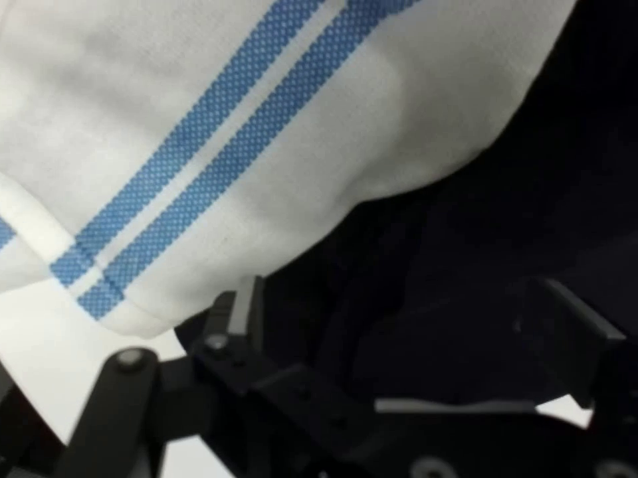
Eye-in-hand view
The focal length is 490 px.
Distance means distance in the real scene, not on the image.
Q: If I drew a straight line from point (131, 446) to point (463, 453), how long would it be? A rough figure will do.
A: My estimate is 56 mm.
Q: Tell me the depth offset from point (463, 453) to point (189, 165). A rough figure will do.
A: Point (189, 165) is farther by 68 mm.
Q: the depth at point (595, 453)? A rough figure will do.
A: Approximately 77 mm.
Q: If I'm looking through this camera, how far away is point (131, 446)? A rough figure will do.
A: 81 mm from the camera.
